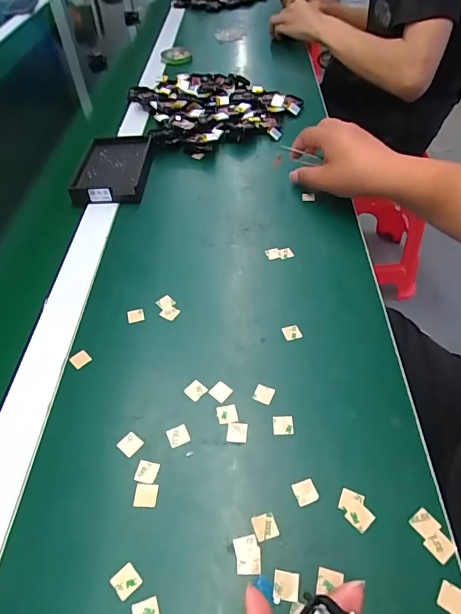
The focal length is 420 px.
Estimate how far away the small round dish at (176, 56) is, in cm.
89.5
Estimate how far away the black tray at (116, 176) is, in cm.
58.5
